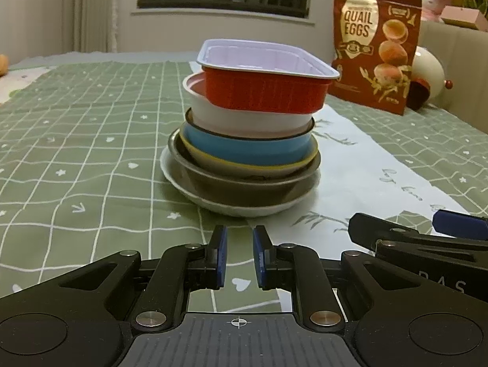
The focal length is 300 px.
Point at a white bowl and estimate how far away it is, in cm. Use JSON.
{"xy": [237, 117], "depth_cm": 24.8}
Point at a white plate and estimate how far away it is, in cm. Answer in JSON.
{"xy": [237, 210], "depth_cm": 26.9}
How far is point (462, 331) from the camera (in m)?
0.04
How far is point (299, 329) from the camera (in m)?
0.06
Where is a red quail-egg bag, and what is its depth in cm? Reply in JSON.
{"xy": [375, 46], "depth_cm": 72.7}
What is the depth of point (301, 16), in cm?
222.0
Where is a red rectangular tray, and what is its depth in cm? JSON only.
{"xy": [265, 89], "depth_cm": 21.6}
